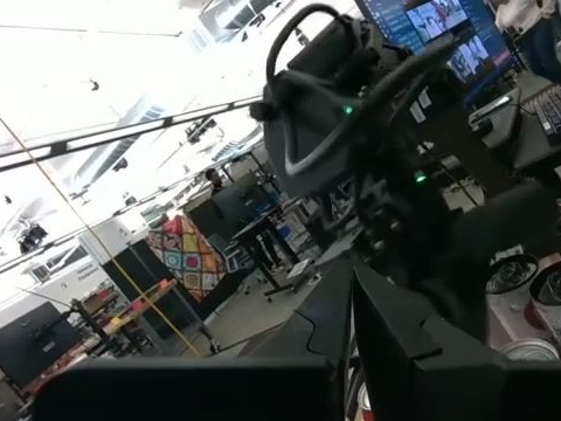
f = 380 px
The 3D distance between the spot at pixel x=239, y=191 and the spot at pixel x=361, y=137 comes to 439 cm.
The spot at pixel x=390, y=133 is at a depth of 26 cm.
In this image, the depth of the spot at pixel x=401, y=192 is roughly 26 cm.
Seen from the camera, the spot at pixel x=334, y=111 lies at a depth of 22 cm.
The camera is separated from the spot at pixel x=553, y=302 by 25 cm.
